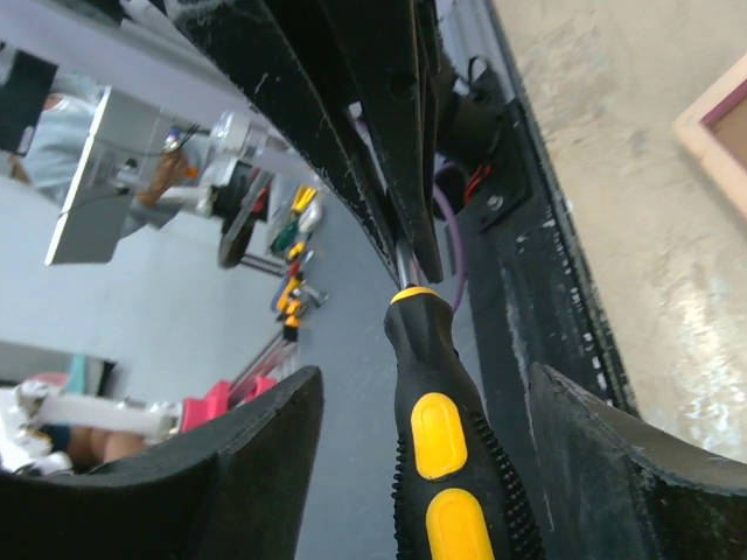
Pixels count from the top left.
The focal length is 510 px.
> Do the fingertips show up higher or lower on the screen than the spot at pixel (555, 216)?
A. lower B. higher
A
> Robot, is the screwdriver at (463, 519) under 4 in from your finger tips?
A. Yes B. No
A
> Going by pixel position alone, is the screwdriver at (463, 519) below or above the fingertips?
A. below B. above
A
